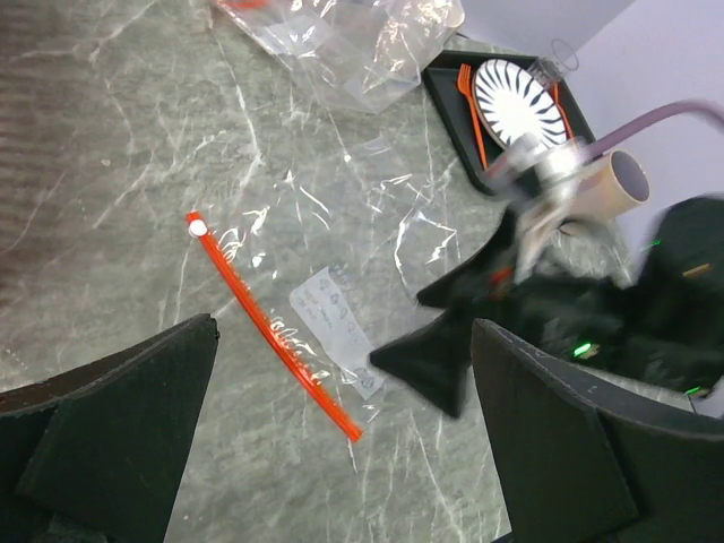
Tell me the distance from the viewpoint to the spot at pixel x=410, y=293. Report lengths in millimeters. Around 512 mm
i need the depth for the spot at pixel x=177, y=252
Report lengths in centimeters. Around 40.5 cm
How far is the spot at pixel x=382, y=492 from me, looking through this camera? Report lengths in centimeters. Around 41.9 cm
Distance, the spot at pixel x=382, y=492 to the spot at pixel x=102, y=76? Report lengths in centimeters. Around 48.6 cm
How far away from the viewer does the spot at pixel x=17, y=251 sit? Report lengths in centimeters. Around 34.7 cm
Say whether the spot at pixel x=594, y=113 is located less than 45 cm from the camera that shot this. No
